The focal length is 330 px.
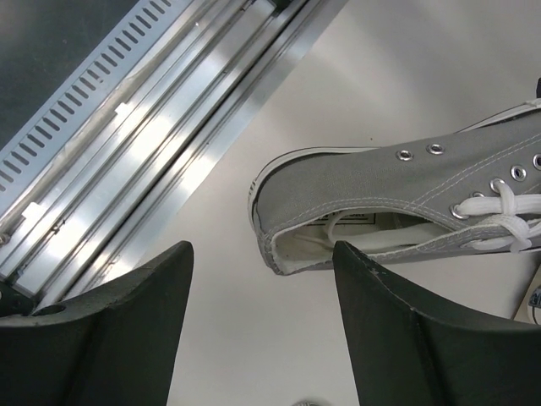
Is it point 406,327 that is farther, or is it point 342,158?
point 342,158

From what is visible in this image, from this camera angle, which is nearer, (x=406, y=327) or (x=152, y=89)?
(x=406, y=327)

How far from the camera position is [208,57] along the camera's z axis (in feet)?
1.196

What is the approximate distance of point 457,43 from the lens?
44.2cm

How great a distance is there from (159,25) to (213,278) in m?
0.279

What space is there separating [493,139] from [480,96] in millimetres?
334

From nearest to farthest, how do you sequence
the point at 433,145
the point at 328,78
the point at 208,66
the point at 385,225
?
the point at 433,145, the point at 385,225, the point at 208,66, the point at 328,78

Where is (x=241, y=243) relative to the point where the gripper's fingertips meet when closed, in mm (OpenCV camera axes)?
(-29, 22, 225)

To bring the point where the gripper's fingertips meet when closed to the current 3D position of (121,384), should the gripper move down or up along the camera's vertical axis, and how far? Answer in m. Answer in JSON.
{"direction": "down", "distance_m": 0.022}

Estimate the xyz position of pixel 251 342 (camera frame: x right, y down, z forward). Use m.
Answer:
(-0.022, 0.156, 0.377)

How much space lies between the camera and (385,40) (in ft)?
1.368

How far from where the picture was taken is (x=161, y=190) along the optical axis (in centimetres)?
35.5

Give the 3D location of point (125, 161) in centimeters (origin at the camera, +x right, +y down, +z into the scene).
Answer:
(-15.1, -4.6, 34.5)

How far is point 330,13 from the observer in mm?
400

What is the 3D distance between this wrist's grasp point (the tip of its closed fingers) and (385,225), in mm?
96

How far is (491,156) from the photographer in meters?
0.180

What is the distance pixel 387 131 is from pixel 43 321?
0.419 meters

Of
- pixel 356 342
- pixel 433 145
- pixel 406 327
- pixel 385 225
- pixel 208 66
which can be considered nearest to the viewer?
pixel 406 327

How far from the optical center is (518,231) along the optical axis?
0.167m

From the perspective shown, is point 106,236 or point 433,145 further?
point 106,236

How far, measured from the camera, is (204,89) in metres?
0.363

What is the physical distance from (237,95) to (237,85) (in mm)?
11

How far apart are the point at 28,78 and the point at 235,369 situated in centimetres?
37.2

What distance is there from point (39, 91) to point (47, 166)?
0.074 m

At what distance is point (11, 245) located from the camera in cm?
31.8

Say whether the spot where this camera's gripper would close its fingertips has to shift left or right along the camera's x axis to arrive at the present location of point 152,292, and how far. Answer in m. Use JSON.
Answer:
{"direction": "left", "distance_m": 0.031}

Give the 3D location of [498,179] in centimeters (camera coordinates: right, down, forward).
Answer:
(12.4, -1.4, 17.8)
